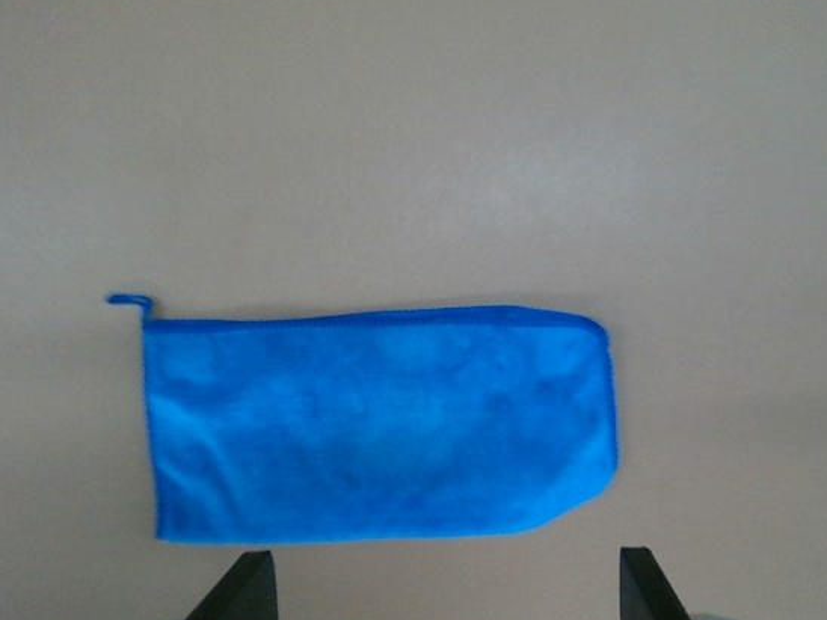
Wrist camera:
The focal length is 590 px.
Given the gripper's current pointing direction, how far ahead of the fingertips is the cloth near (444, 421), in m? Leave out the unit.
0.208
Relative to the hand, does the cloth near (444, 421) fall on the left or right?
left
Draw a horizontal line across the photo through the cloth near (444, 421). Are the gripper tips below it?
yes
